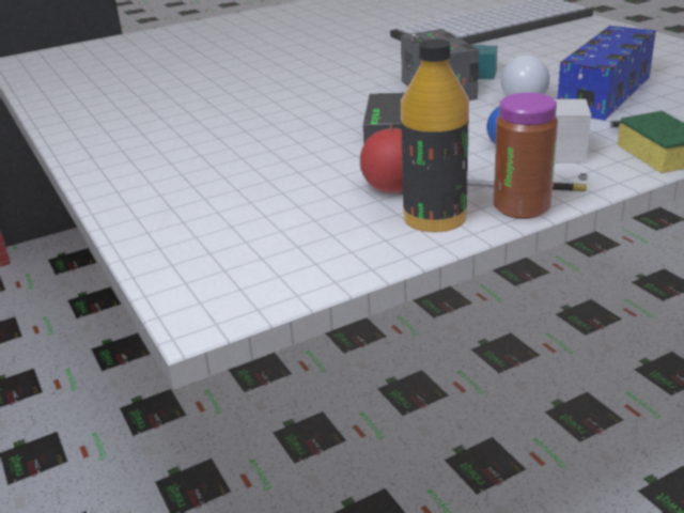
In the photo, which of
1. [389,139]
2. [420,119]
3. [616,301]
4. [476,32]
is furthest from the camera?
[616,301]

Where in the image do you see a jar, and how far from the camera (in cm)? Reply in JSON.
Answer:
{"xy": [525, 155], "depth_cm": 80.8}

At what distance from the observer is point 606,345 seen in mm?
1661

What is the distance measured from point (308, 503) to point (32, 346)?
78.7 centimetres

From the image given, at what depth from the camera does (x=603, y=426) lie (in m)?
1.461

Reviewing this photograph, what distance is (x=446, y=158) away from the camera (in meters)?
0.796

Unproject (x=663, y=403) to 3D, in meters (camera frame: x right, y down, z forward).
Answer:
(0.597, 0.273, 1.504)

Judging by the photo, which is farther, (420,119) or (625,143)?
(625,143)

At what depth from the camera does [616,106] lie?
1.088m

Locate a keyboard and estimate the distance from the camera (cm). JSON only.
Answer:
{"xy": [502, 20], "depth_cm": 144.3}

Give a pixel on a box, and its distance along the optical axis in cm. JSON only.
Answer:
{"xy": [607, 68], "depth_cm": 103.1}

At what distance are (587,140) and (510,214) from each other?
0.173 m

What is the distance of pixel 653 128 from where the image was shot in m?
0.943

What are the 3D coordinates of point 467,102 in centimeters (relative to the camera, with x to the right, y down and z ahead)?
(12.2, -15.0, 78.8)

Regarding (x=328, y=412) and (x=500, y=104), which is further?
(x=328, y=412)

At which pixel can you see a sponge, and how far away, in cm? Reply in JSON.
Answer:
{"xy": [654, 140], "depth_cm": 92.0}

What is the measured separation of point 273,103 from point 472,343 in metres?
0.745

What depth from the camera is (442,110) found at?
0.771m

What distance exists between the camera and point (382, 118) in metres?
1.041

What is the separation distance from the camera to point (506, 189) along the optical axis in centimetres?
83.7

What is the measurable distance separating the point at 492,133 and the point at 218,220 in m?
0.350
